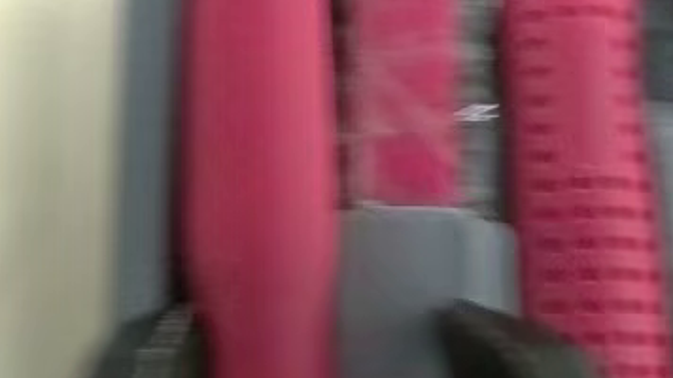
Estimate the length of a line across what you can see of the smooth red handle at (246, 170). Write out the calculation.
True size ≈ 2.2 cm
Opposite edges: (182, 171), (335, 170)
Apparent size = √((335 − 182)² + (171 − 170)²) = 153 px
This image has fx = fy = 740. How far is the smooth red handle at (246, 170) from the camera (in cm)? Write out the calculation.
Distance = focal length × true size / apparent size = 740 × 2.2 / 153 = 10.6 cm
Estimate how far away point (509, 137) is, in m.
0.110
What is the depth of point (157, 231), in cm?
10.6
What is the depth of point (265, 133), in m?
0.102
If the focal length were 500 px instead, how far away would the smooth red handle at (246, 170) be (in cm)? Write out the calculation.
Distance = focal length × true size / apparent size = 500 × 2.2 / 153 = 7.2 cm
